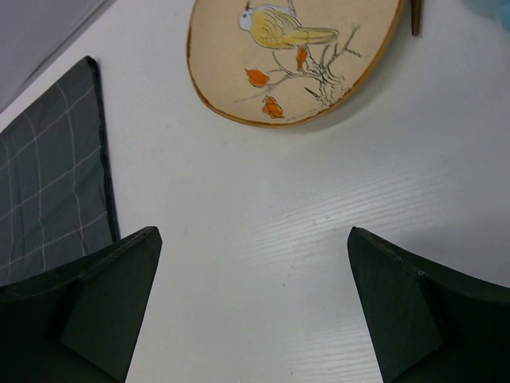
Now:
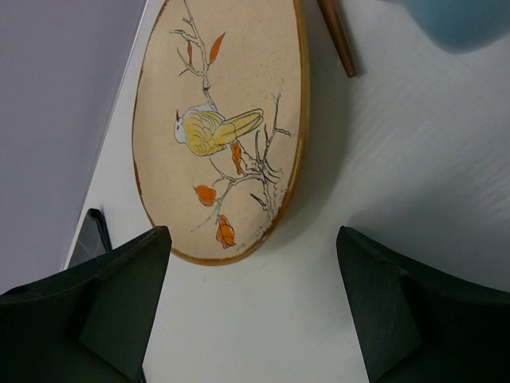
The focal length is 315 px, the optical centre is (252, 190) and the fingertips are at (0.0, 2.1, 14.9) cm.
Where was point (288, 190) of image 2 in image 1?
[350, 89]
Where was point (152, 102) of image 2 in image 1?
out of view
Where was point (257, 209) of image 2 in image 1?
[309, 98]
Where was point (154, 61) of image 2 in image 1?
out of view
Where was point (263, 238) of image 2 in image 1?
[318, 115]
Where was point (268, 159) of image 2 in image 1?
[330, 67]
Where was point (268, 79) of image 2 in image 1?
[353, 11]
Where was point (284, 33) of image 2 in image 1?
out of view
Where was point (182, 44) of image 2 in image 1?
out of view
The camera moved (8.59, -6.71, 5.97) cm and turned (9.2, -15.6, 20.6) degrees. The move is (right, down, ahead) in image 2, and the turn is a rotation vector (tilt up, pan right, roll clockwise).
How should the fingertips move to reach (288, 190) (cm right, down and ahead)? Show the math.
In image 1: (350, 89)
Lens distortion: small
With the camera's turn undone = (350, 89) rotated by (-9.2, 15.6, -20.6) degrees = (408, 88)
Shift in x = 408 - 288 = 120 px
Pixels from centre = 408 - 252 = 156 px
Depth = (focal length × move right - pixels from centre × move ahead) / shift = (315 × 8.59 - 156 × 5.97) / 120 = (2705.85 - 931.32) / 120 = 1774.53 / 120 = 14.8 cm
Right of the camera = (x - centre x) × depth / focal length = (288 - 252) × 14.8 / 315 = 1.7 cm
Down from the camera = (y - centre y) × depth / focal length = (190 - 190) × 14.8 / 315 = 0.0 cm
Offset = (right, down, depth) - fingertips = (1.7, 0.0, 14.8) - (0.0, 2.1, 14.9) = (1.7, -2.1, -0.1) cm
Between the fingers? no
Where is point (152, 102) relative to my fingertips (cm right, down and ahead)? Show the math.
In image 1: out of view, so can't triangulate
Estimated depth ≈ 27.4 cm
Right of the camera = (x - centre x) × depth / focal length = (152 - 252) × 27.4 / 315 = -8.7 cm
Down from the camera = (y - centre y) × depth / focal length = (102 - 190) × 27.4 / 315 = -7.7 cm
Offset = (right, down, depth) - fingertips = (-8.7, -7.7, 27.4) - (0.0, 2.1, 14.9) = (-8.7, -9.8, 12.5) cm
Between the fingers? no
